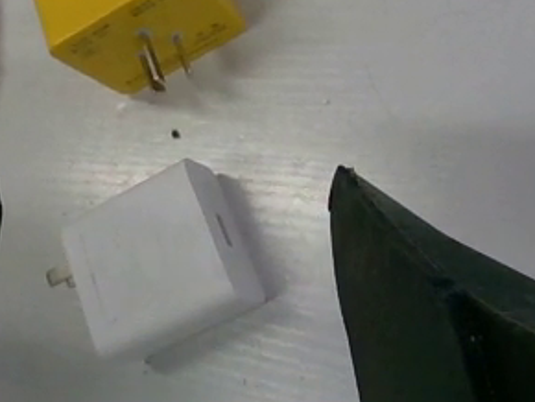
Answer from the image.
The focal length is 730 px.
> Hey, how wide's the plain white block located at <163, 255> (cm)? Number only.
6.4
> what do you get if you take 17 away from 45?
28
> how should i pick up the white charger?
grip it by its flat plastic sides and keep off the prongs.
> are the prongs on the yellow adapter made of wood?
no, they're metal
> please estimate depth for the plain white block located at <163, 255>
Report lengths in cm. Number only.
24.6
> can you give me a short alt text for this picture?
two plug-in power adapters lying on a pale surface beside a dark pointed shape.
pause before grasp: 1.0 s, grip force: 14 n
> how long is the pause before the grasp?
the pause before the grasp is 1.0 s.
